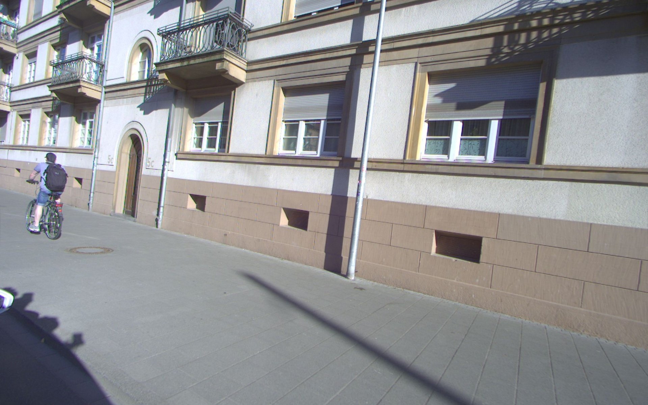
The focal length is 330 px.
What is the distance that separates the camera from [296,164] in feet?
25.4

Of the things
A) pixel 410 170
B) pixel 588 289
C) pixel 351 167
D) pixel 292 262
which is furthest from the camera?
pixel 292 262

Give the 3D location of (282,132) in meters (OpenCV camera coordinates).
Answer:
(-1.09, -1.92, 8.37)

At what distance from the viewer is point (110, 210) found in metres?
12.3

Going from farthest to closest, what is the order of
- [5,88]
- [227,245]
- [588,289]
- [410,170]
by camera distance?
[5,88] > [227,245] > [410,170] > [588,289]

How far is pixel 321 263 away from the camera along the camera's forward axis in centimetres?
728

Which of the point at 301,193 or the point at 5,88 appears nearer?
the point at 301,193

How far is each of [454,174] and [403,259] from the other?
5.79 feet

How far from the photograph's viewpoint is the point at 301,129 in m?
8.08

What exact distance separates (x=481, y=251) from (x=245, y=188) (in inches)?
225

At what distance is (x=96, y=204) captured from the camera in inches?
506

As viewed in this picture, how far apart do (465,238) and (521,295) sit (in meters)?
1.25

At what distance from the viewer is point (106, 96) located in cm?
1289

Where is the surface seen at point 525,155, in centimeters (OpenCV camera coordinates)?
(340, -92, 566)

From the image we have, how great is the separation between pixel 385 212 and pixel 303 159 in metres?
2.33

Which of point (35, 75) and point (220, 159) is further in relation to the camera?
point (35, 75)

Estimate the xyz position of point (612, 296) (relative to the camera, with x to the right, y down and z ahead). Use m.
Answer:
(4.06, 1.16, 4.71)

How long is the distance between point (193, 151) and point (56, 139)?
9904 millimetres

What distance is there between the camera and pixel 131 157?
1229 cm

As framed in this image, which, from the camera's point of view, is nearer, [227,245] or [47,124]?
[227,245]

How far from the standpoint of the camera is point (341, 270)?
7022 millimetres

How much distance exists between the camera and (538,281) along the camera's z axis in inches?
204

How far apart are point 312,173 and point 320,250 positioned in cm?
169
